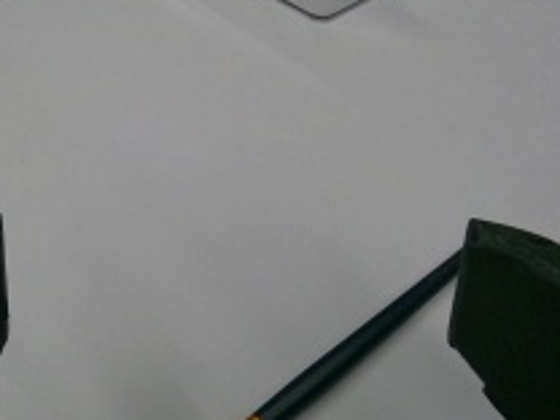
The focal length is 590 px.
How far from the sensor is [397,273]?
20.2 centimetres

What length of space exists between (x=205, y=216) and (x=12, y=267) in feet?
0.234

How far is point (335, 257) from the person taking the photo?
8.05 inches

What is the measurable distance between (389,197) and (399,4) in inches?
5.43

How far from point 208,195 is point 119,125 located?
2.21 inches

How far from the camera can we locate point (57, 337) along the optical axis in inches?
6.90

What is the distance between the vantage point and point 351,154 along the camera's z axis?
23.8cm

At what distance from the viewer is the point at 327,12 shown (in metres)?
0.303

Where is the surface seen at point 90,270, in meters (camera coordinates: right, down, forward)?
(-0.065, 0.021, 0.193)

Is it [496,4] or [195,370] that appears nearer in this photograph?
[195,370]

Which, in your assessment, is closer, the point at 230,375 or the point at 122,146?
the point at 230,375

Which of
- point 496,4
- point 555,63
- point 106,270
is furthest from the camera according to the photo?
point 496,4

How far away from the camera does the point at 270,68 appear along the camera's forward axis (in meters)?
0.273

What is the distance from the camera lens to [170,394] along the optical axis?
16.7 centimetres

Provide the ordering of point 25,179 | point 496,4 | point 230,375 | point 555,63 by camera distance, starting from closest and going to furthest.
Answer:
1. point 230,375
2. point 25,179
3. point 555,63
4. point 496,4

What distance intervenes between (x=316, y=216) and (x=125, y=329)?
0.079m

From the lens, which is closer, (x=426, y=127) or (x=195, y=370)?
(x=195, y=370)

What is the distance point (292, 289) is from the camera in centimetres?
19.4

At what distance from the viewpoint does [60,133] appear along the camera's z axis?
237mm

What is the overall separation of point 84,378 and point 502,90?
0.209 metres

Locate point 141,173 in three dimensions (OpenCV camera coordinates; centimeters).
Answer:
(-5.5, -1.4, 22.5)

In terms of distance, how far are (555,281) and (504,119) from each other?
0.614ft

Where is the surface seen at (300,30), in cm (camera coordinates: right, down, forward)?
(0.9, -8.8, 29.4)
